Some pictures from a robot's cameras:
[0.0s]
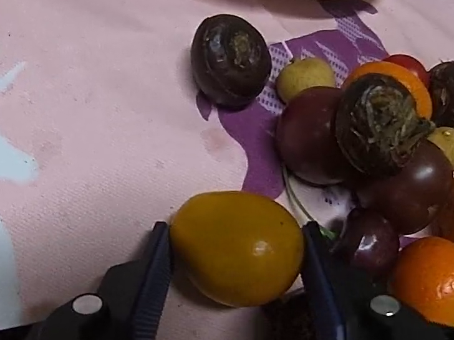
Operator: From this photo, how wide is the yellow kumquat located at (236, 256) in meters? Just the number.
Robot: 0.038
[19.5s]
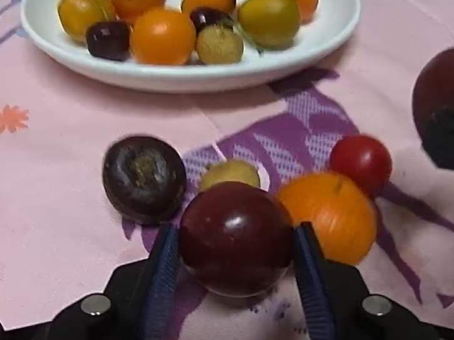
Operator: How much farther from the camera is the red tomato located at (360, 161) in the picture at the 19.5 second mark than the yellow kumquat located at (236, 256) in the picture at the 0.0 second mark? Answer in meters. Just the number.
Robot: 0.067
